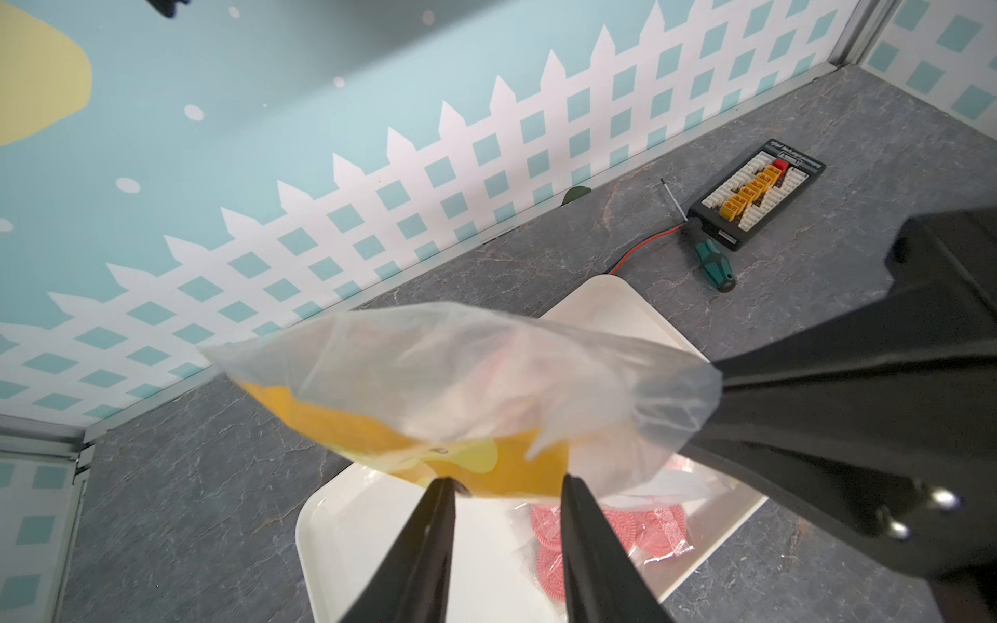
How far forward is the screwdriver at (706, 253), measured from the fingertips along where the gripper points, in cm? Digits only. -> 28.6
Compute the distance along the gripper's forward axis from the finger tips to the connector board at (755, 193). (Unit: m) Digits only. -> 0.334
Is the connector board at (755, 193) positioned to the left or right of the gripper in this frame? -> right
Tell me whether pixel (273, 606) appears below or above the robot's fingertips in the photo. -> below
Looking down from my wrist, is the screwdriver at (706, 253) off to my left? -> no
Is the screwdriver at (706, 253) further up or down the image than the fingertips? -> up
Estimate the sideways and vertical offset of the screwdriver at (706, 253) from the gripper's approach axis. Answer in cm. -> right by 21.4 and down by 3.5
